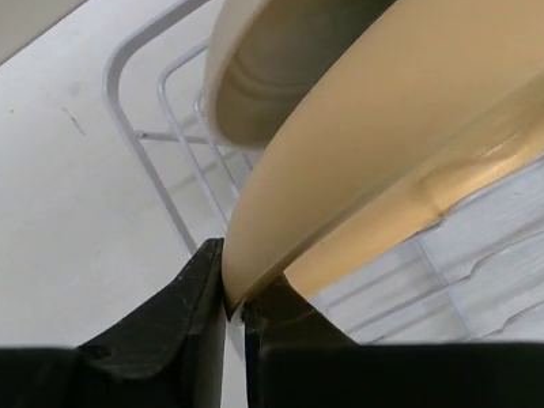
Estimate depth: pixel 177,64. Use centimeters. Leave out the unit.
32.6
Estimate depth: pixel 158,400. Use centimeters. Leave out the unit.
5.0
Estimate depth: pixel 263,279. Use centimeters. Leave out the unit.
10.4
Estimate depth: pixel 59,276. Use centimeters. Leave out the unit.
34.5
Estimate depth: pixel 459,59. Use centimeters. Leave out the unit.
7.8
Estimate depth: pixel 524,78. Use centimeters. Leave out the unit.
7.3
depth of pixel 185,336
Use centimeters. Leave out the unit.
8.2
